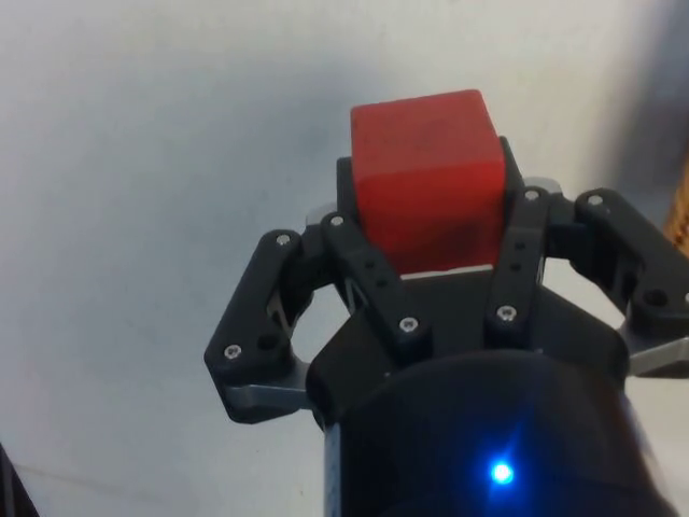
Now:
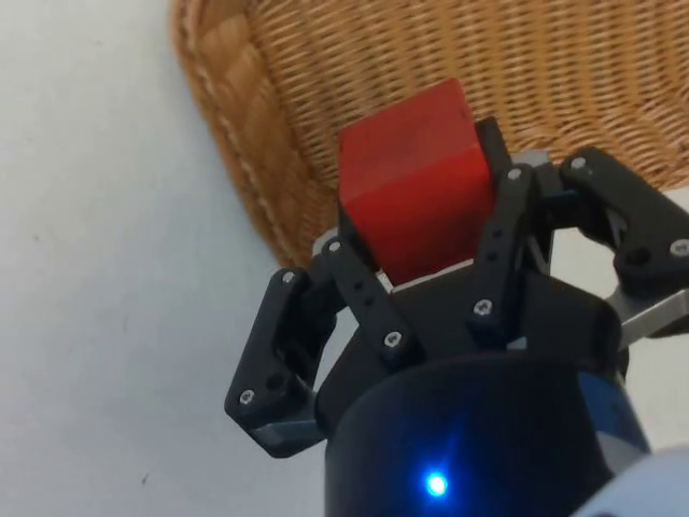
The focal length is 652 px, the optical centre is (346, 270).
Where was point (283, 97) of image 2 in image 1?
out of view
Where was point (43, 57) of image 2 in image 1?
out of view
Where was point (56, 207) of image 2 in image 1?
[422, 87]
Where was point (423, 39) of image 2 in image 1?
out of view
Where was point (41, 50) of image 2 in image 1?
out of view
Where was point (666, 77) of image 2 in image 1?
out of view
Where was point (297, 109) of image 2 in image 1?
out of view
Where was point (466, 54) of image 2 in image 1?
out of view
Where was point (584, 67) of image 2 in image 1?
out of view
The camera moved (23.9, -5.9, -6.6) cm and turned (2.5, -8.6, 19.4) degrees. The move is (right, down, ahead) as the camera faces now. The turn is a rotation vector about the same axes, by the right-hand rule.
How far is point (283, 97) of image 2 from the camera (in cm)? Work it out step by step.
In image 1: out of view, so can't triangulate
Estimated depth ≈ 37.0 cm
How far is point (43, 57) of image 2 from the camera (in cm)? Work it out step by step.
In image 1: out of view, so can't triangulate
Estimated depth ≈ 35.8 cm
